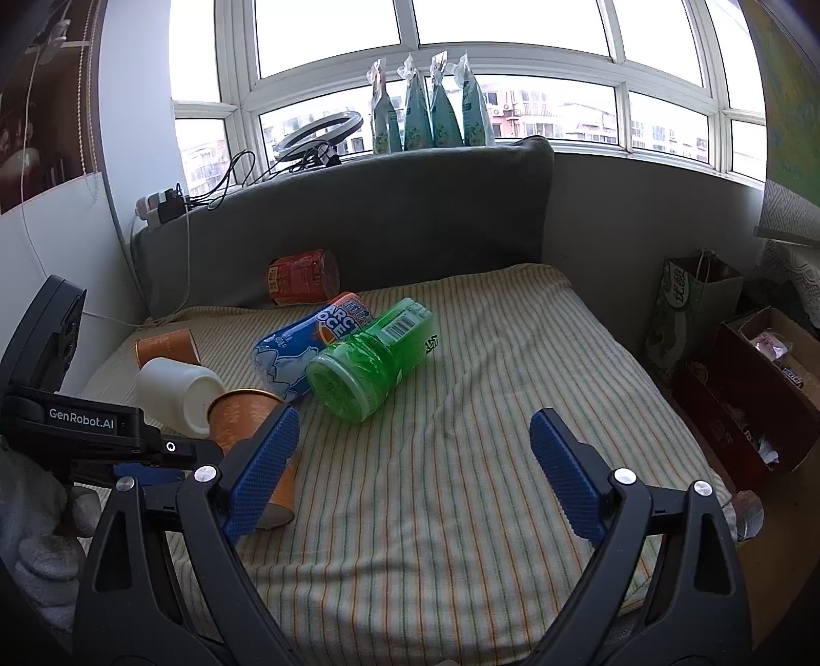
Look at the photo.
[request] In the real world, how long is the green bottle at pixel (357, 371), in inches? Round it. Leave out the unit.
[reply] 5
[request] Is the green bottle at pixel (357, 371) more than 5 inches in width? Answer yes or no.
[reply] No.
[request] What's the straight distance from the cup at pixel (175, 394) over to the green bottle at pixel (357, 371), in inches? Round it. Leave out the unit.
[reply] 7
